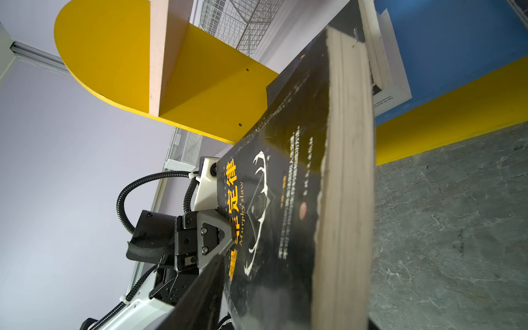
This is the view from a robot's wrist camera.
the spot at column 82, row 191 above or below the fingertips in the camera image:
above
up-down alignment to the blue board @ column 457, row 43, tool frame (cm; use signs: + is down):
-10.1
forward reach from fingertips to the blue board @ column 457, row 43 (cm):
15.4
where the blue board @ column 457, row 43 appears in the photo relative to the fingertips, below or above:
above
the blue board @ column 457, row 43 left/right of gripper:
right
